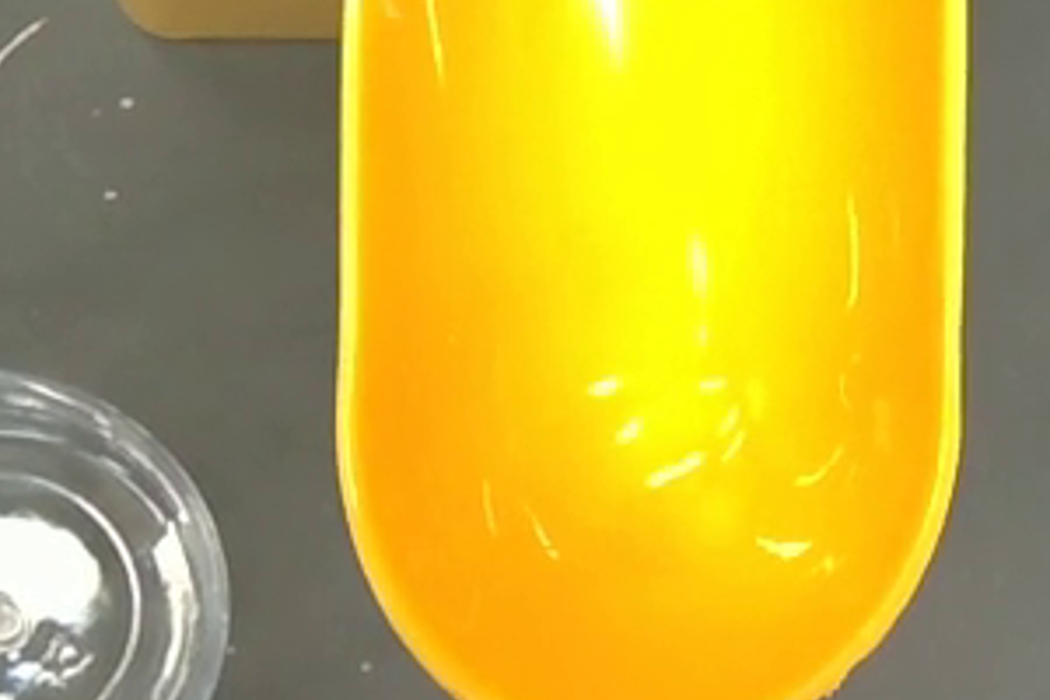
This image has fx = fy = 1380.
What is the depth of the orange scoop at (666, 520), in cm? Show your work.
Physical size ~ 5.5 cm
Endpoints: (353, 516), (941, 524)
Size in pixels = sqrt((941 - 353)**2 + (524 - 516)**2) = 588 px
Depth = focal length * physical size / size in pixels = 1380 * 5.5 / 588 = 12.9 cm
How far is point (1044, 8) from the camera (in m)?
0.392
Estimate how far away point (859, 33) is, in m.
0.134
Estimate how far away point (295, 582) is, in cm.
30.2
